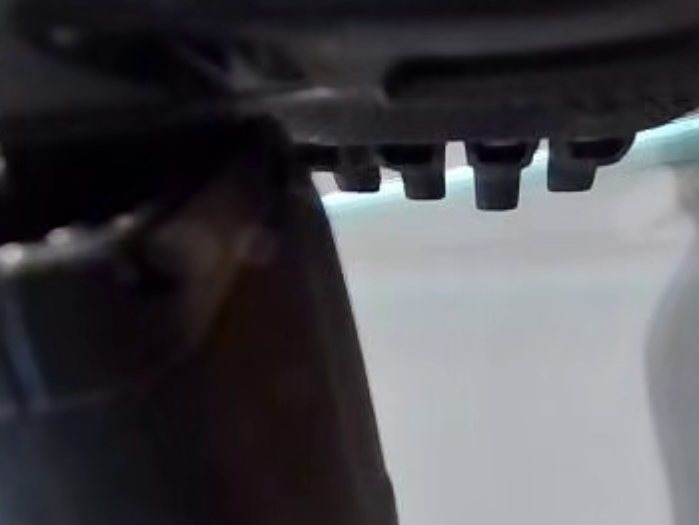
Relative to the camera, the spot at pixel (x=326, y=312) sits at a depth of 6.9 centimeters.
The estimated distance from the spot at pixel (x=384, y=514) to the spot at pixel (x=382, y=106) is 5.2 centimeters.
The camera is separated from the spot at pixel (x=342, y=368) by 7.2 centimeters.
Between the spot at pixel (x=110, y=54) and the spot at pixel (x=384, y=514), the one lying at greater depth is the spot at pixel (x=384, y=514).
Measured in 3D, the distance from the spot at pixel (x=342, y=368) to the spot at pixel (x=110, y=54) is 4.1 centimeters.
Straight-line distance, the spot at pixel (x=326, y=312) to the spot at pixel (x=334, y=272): 0.5 centimeters.
